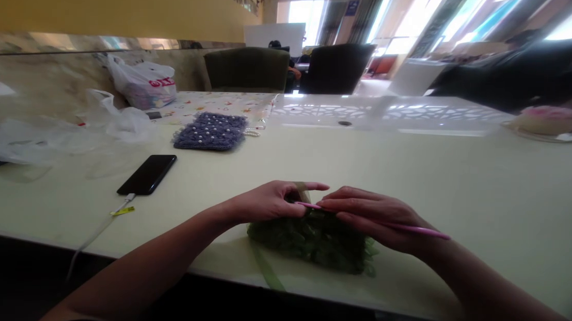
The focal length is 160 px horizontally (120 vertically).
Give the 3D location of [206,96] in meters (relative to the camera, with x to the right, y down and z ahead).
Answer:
(-0.547, -0.582, 1.032)

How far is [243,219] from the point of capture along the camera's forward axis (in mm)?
194

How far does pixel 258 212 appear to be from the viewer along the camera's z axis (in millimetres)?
194

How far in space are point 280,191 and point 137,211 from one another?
0.31 metres

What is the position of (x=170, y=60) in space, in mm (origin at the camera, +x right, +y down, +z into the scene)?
(-791, -915, 1000)

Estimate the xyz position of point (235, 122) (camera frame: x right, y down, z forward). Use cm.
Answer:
(-19.5, -19.2, 59.6)

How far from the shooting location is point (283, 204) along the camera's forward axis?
0.680ft

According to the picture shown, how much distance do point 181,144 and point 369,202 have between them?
1.675 feet

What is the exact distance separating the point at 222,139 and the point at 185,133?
0.457ft

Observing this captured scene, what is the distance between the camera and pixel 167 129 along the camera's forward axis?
0.57 metres

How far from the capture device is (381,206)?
0.624 feet

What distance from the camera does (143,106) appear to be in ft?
2.37

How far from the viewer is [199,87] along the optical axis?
1.49 metres

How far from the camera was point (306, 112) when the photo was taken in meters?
5.43

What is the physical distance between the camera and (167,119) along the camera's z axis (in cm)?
65.6
